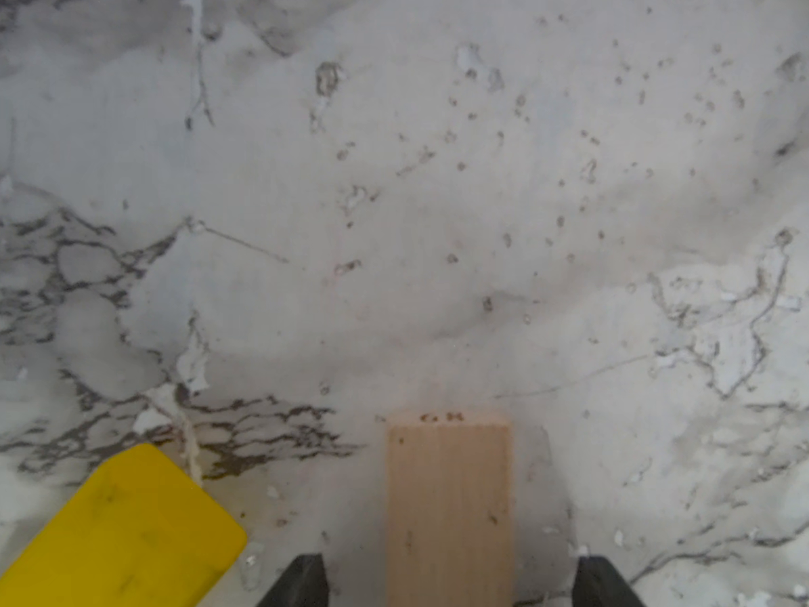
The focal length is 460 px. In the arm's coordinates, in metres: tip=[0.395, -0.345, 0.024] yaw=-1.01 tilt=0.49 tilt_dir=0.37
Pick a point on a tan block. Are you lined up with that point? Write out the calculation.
Tan block: pixel (448, 566)
Where the gripper would land: (446, 574)
Gap right in the image: about -0.001 m
Gap up in the image: about 0.006 m
Image right, in the arm's axes = (cos(yaw), sin(yaw)) = (cos(-1.01), sin(-1.01)) = (0.532, -0.847)
Image up, in the arm's axes = (-sin(yaw), cos(yaw)) = (0.847, 0.532)
Move = gap right * image right + gap up * image up = -0.001 * (0.532, -0.847) + 0.006 * (0.847, 0.532) = (0.005, 0.004) m
Target = tip + move = (0.395, -0.345) + (0.005, 0.004) = (0.400, -0.341) m
Length of the move = sqrt(0.005^2 + 0.004^2) = 0.006 m
Lined up (within 0.02 m)? 0.006 < 0.02, so yes
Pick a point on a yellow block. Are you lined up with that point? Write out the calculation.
Yellow block: pixel (85, 591)
Where the gripper would land: (446, 574)
Gap right in the image: about -0.066 m
Gap up in the image: about 0.004 m
Image right, in the arm's axes = (cos(yaw), sin(yaw)) = (cos(-1.01), sin(-1.01)) = (0.532, -0.847)
Image up, in the arm's axes = (-sin(yaw), cos(yaw)) = (0.847, 0.532)
Move = gap right * image right + gap up * image up = -0.066 * (0.532, -0.847) + 0.004 * (0.847, 0.532) = (-0.032, 0.058) m
Target = tip + move = (0.395, -0.345) + (-0.032, 0.058) = (0.363, -0.287) m
Length of the move = sqrt((-0.032)^2 + 0.058^2) = 0.066 m
Lined up (within 0.02 m)? 0.066 >= 0.02, so no
